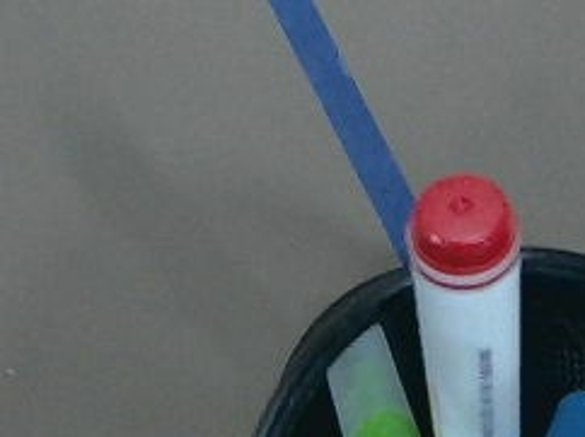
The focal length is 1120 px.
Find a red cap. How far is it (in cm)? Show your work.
Position in the image: (465, 220)
Endpoints: (413, 250), (508, 203)
Size in the image = √((508 − 413)² + (250 − 203)²) = 106 px
Real size ≈ 1.4 cm
Depth = focal length × real size / size in the image = 1120 × 1.4 / 106 = 14.8 cm
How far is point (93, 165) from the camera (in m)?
0.267
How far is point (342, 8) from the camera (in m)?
0.281
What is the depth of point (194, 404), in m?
0.262
